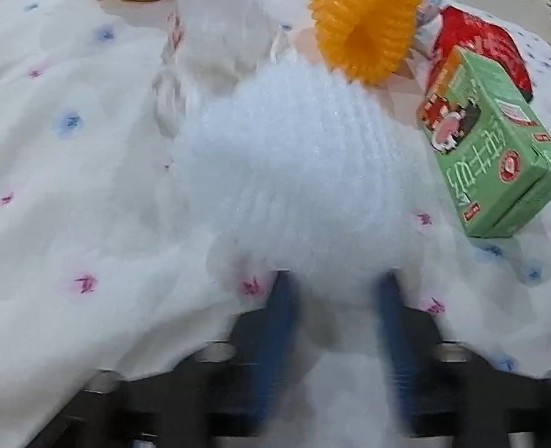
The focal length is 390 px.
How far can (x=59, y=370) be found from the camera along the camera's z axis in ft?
0.326

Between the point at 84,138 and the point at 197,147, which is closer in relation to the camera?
the point at 197,147

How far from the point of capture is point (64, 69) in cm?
17.7

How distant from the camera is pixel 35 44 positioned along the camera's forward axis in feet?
0.615

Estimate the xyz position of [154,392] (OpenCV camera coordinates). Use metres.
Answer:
(-0.027, 0.037, 0.076)

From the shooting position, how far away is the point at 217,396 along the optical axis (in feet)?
0.252

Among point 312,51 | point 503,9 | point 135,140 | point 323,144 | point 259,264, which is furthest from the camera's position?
point 503,9

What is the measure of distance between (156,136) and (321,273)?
3.65 inches

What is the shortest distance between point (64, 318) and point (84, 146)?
7.6 centimetres

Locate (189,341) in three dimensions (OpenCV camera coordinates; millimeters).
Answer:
(-27, 36, 114)

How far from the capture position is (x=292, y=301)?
0.381 ft

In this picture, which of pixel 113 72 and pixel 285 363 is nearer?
pixel 285 363

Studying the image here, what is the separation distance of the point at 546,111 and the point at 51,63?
1.103 feet

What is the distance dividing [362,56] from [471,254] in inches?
4.63

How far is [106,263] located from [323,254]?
0.074m

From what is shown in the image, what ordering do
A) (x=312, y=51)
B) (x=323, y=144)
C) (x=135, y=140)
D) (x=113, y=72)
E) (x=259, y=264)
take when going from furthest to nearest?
(x=312, y=51) → (x=113, y=72) → (x=135, y=140) → (x=259, y=264) → (x=323, y=144)

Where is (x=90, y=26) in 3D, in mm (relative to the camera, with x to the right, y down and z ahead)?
(-123, -120, 203)

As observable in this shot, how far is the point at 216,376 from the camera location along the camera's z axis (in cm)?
7.9

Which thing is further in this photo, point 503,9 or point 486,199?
point 503,9

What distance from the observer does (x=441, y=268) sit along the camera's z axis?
0.471ft

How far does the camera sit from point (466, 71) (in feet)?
0.512

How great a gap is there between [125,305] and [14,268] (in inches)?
1.82

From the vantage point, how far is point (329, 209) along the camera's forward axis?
112 mm
